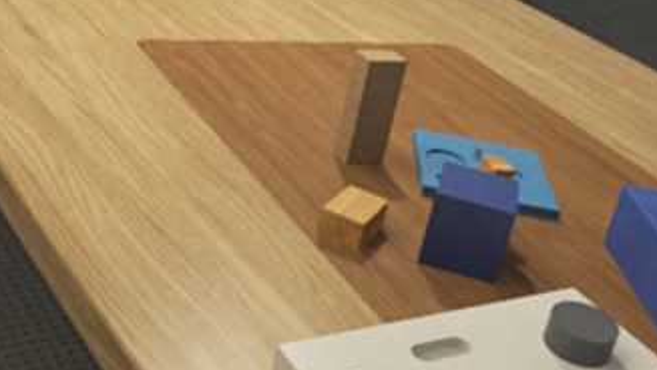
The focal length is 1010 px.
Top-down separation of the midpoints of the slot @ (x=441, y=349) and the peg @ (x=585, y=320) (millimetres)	83 millimetres
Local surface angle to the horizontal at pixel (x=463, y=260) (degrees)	90 deg
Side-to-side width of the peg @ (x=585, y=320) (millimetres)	39 millimetres
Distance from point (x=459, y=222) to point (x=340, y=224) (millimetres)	77 millimetres
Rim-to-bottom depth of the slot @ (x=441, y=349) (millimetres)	7 millimetres
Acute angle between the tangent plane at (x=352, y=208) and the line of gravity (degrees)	88 deg
